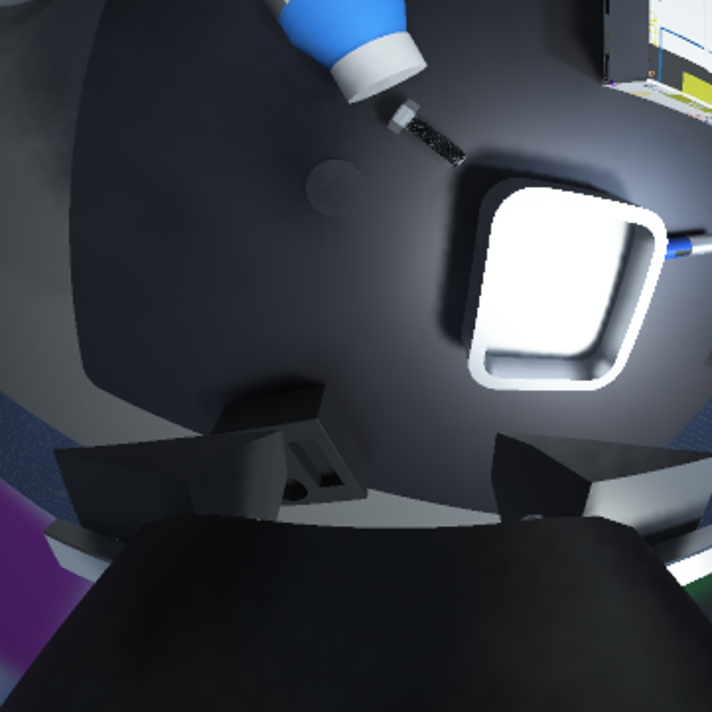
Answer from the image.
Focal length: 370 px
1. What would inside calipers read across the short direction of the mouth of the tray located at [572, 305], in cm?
7 cm
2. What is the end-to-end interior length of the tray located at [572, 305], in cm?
8 cm
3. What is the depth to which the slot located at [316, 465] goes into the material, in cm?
1 cm
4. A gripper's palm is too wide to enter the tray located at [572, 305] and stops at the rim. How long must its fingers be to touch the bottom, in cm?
2 cm
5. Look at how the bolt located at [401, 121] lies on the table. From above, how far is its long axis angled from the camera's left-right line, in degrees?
34°
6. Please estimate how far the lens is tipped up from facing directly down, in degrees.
36°
